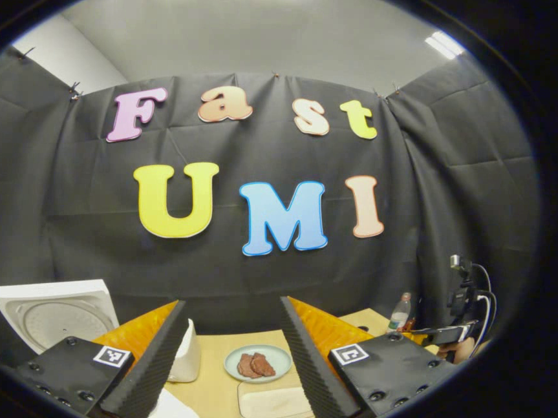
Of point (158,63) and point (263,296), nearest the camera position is point (263,296).
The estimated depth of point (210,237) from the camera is 78.7 cm.
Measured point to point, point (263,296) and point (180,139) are 87.8 cm apart.
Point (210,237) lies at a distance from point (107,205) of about 49.5 cm.
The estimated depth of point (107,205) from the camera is 65.9 cm.
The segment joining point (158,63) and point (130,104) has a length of 166.5 cm.
